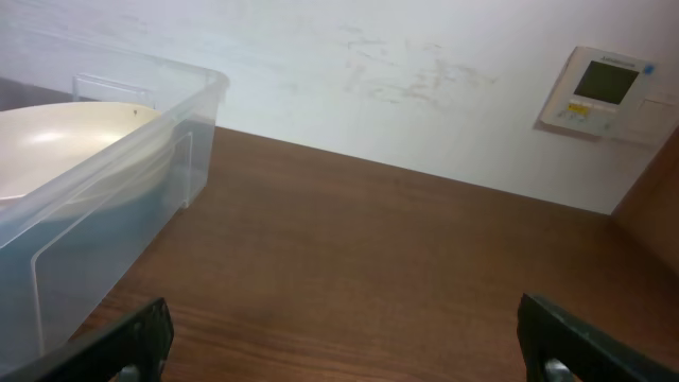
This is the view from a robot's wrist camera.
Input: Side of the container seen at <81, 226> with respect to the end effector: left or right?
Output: Left
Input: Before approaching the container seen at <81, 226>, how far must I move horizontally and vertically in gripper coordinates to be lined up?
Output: Left: 6.4 inches / down: 1.5 inches
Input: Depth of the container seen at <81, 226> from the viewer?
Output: 8.5 inches
